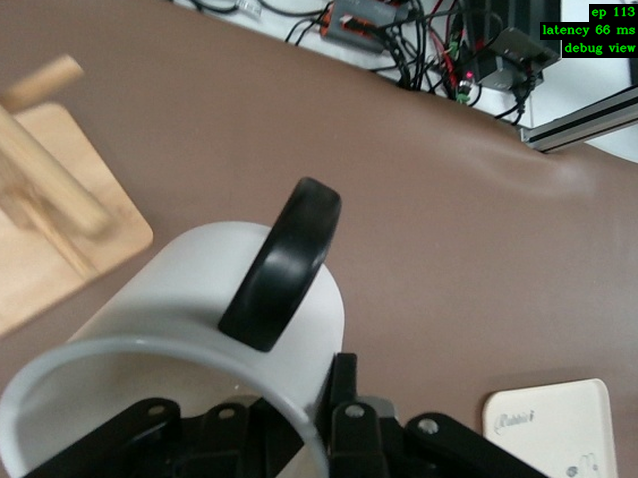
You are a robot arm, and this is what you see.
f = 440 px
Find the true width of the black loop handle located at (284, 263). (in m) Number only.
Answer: 0.014
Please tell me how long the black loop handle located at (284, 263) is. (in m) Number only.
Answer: 0.042
